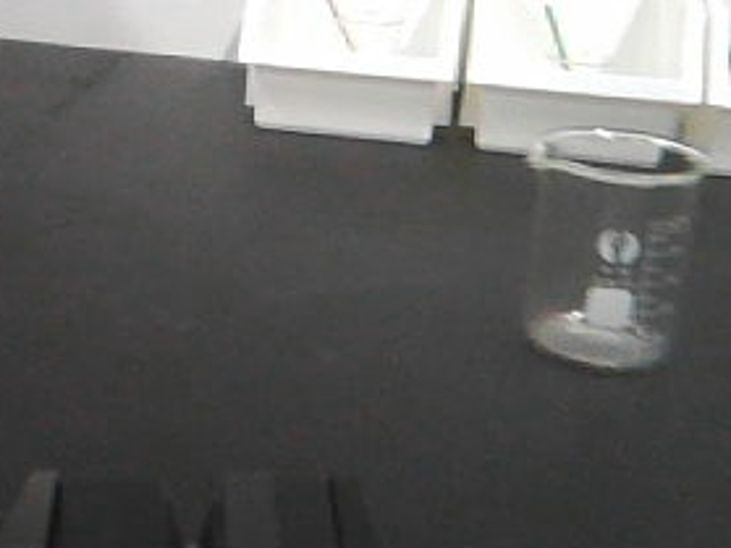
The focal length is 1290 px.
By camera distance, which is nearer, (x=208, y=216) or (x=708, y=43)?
(x=208, y=216)

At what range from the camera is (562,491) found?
1.706ft

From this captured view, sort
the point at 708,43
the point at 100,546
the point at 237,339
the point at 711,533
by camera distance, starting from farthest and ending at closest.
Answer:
1. the point at 708,43
2. the point at 237,339
3. the point at 711,533
4. the point at 100,546

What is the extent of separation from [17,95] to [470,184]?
1.190 ft

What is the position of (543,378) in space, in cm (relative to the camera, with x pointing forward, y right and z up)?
(61.0, 8.0, -4.8)

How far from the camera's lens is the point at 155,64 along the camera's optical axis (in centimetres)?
111.3

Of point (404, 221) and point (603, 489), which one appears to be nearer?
point (603, 489)

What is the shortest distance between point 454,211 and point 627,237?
0.23 metres

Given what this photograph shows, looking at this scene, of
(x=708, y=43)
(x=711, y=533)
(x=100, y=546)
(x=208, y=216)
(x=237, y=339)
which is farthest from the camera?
(x=708, y=43)

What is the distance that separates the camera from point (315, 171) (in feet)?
2.86

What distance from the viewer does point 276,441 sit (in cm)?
52.8

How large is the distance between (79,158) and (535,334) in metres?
0.35

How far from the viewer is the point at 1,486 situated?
1.565 ft

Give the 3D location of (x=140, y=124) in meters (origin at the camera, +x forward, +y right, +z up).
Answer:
(0.940, -0.165, 0.110)

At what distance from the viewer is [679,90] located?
914mm

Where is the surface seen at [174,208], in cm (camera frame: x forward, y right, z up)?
(77.5, -11.5, 4.0)

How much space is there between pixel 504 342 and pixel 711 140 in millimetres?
367

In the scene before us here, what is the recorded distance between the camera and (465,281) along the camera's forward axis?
2.335 feet

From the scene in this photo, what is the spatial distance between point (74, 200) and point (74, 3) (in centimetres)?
42.9

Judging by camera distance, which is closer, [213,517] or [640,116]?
[213,517]

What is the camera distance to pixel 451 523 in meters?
0.49

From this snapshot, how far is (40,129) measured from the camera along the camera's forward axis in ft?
2.96

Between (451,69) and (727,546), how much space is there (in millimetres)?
491
